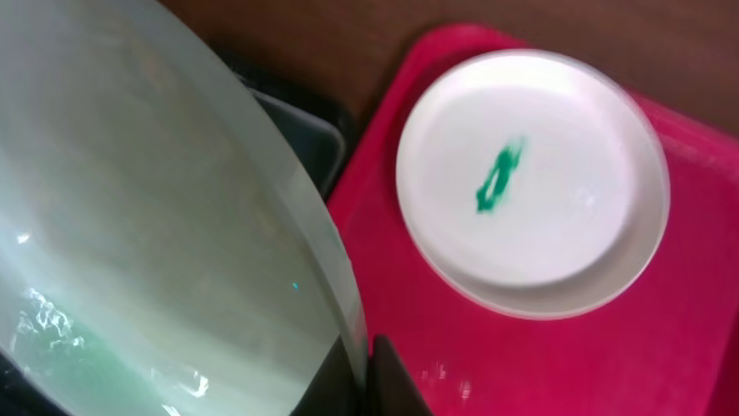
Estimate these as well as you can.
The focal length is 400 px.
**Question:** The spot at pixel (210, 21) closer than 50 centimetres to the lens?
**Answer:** yes

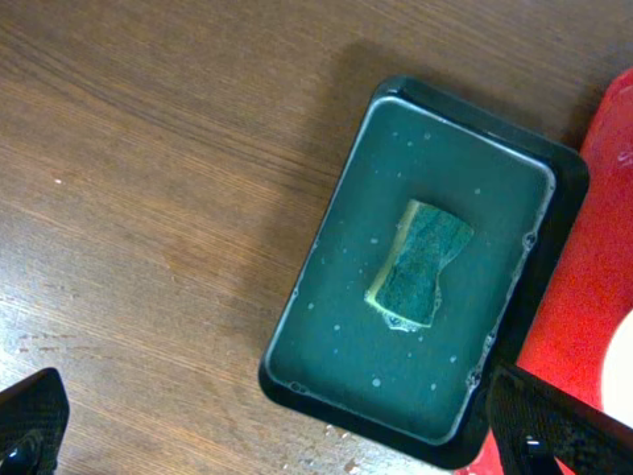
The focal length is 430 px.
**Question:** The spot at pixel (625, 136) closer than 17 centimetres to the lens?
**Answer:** no

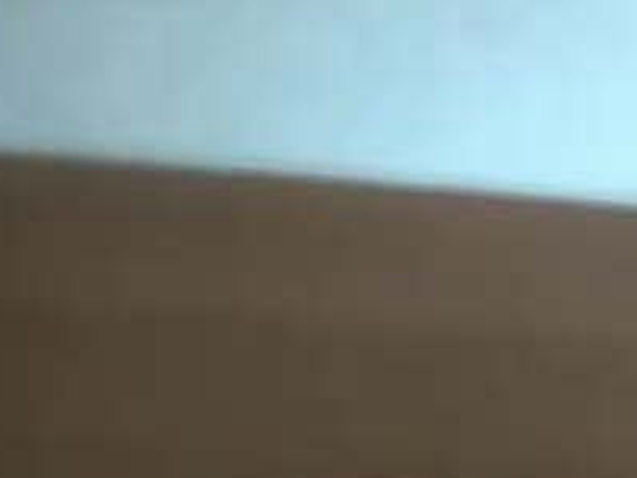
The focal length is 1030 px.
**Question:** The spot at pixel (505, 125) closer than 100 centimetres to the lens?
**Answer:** yes

